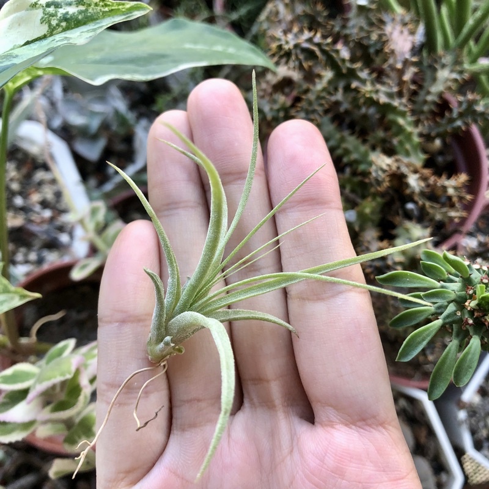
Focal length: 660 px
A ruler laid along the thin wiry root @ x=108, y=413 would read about 3.6 cm.
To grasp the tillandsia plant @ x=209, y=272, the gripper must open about 7.8 cm.
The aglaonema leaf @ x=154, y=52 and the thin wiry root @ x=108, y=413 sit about 9.5 cm from each other.
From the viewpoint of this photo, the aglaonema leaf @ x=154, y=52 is 17.8 cm away.
